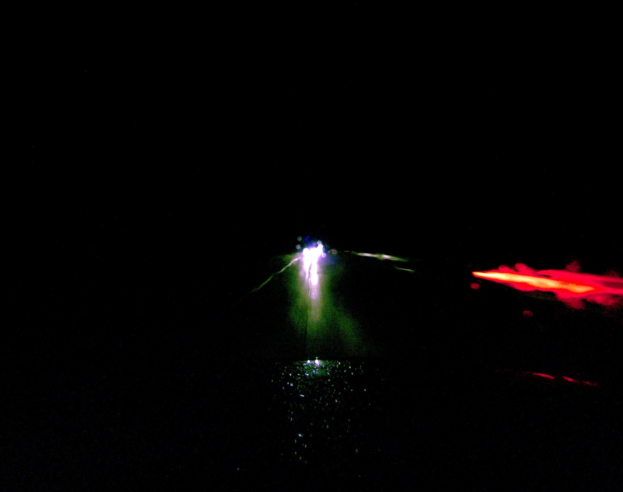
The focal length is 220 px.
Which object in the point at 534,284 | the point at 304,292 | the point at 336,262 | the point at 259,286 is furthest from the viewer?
the point at 336,262

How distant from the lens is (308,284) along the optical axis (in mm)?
9500

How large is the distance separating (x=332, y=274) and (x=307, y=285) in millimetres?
3492

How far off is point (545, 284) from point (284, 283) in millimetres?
8605

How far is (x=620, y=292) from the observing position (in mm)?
2281

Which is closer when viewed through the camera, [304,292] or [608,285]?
[608,285]

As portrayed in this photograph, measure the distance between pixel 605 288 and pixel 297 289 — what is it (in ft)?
24.5

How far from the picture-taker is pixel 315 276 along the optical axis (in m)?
12.1

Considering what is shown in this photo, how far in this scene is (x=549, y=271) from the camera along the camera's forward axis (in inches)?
120

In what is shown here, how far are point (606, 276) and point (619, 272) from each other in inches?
19.1

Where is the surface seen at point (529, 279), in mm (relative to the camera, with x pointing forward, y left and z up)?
(3134, -3099, -443)

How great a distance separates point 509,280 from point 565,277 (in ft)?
2.48

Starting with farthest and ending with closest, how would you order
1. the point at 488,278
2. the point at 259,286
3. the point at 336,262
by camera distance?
the point at 336,262 → the point at 259,286 → the point at 488,278

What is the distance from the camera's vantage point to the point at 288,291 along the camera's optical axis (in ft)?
27.8

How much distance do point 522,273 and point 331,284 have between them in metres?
6.66

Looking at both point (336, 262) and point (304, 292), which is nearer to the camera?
point (304, 292)

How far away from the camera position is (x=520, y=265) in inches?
136

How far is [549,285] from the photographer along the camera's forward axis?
9.47 feet

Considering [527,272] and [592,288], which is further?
[527,272]

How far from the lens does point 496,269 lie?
379 cm

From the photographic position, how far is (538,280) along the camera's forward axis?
3071mm

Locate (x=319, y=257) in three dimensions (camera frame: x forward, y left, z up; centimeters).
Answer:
(3202, -94, -137)

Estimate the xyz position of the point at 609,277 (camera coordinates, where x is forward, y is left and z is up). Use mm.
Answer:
(2418, -3275, -316)
